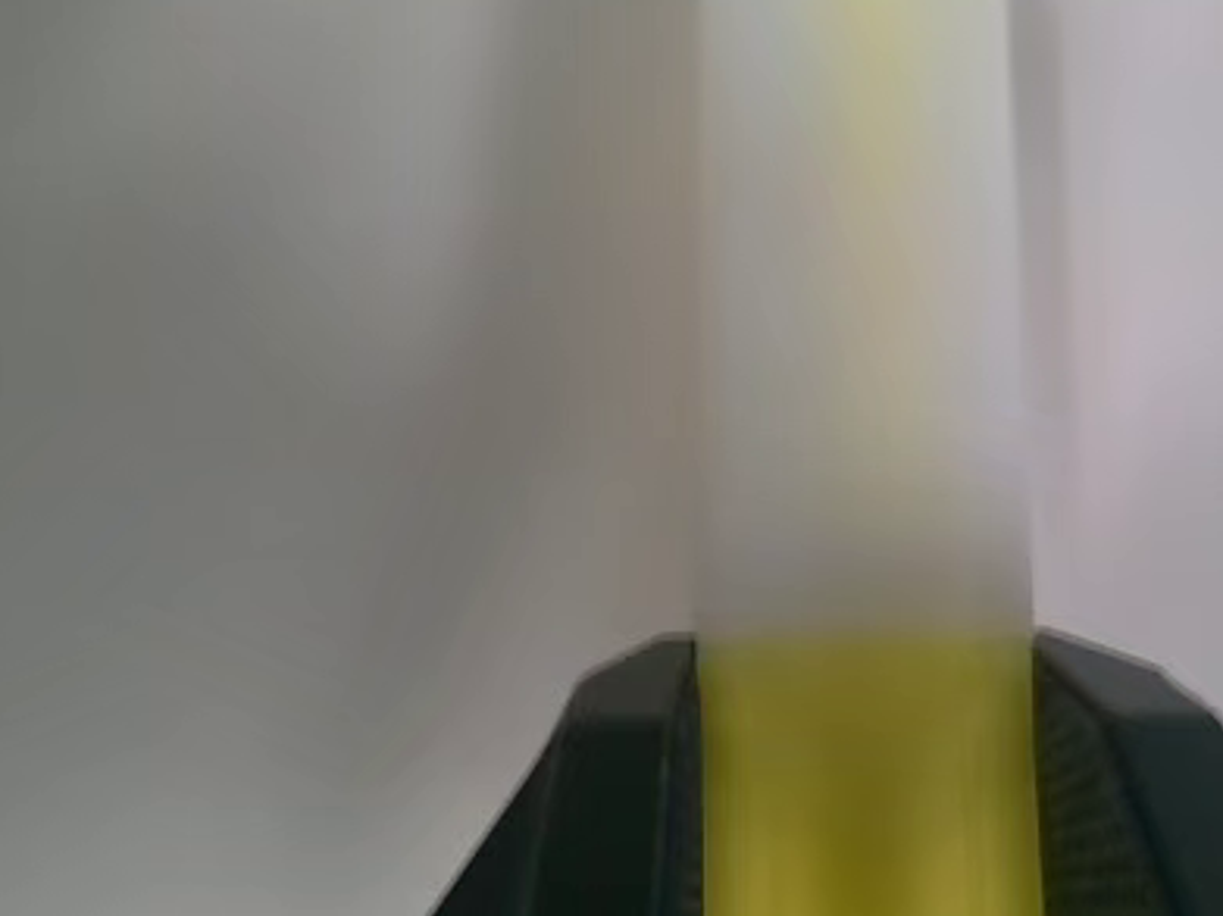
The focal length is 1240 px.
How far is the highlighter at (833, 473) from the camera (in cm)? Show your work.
True size ≈ 2.3 cm
Edge pixels: (702, 475), (1018, 471)
Size in the image = √((1018 − 702)² + (475 − 471)²) = 316 px
Distance from the camera = focal length × true size / size in the image = 1240 × 2.3 / 316 = 9.0 cm
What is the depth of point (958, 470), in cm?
8.8
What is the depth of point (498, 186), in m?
0.127
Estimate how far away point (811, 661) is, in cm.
8.6
